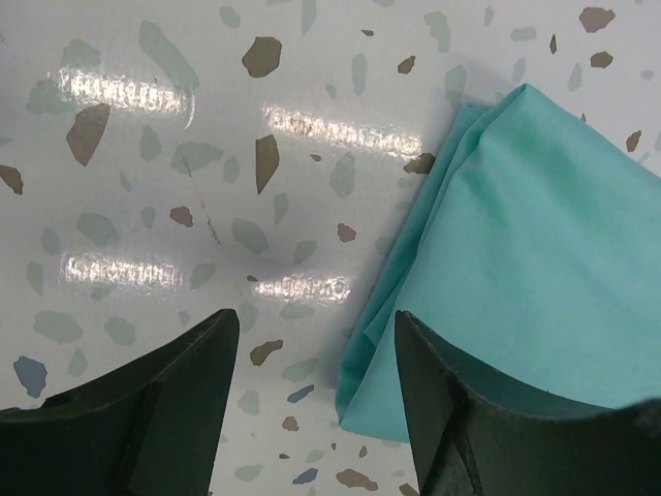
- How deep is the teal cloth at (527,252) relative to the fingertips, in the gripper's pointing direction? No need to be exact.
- roughly 6 centimeters
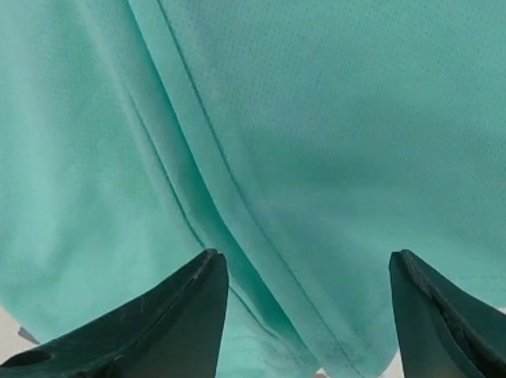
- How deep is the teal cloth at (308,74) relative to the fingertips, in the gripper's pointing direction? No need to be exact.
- roughly 5 centimeters
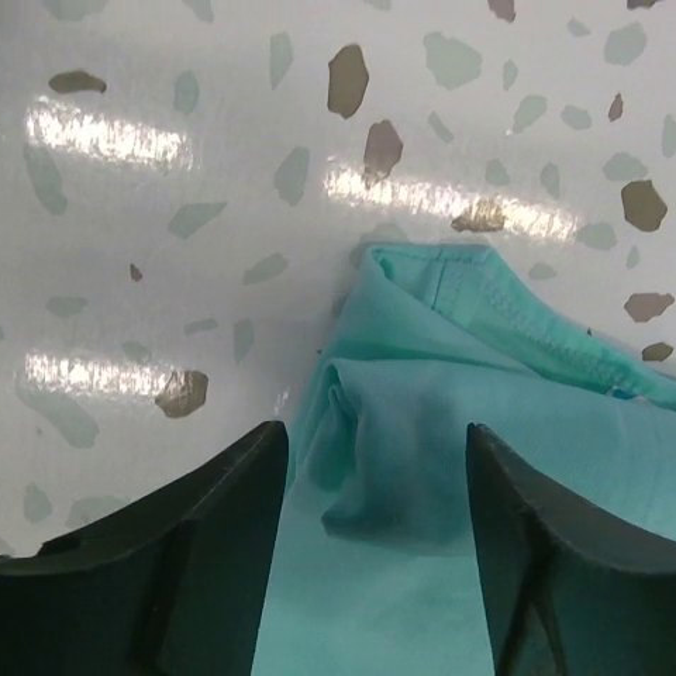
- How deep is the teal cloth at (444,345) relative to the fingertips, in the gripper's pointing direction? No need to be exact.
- roughly 3 centimeters
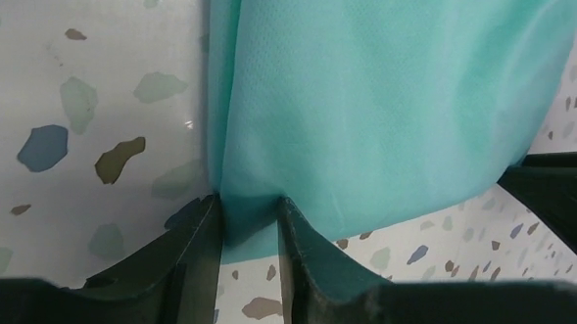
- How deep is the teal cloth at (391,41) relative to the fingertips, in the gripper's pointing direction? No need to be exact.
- roughly 6 centimeters
